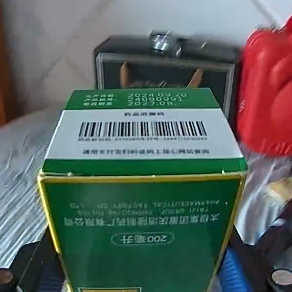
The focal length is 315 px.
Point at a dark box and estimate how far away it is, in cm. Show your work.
Pixel: (164, 72)
Edge pixels: (98, 45), (239, 88)
Span in the image = √((239 - 98)² + (88 - 45)²) = 147 px
True span ≈ 28.5 cm
Depth = focal length · true span / span in the image = 315 · 28.5 / 147 = 61.1 cm
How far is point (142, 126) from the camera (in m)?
0.09
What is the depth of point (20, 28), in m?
0.72
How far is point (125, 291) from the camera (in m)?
0.10
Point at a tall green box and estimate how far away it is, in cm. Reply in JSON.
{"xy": [142, 215], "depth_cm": 8.1}
